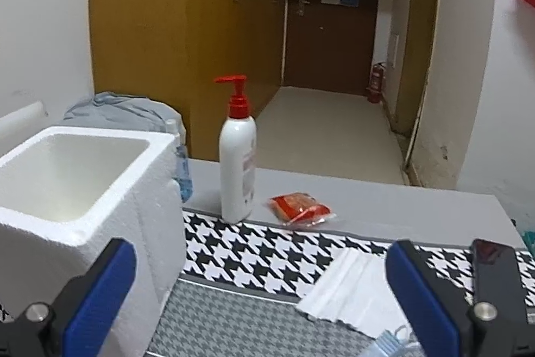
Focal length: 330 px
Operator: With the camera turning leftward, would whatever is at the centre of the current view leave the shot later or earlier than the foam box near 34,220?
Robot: earlier
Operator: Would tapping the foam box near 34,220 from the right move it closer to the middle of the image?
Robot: no
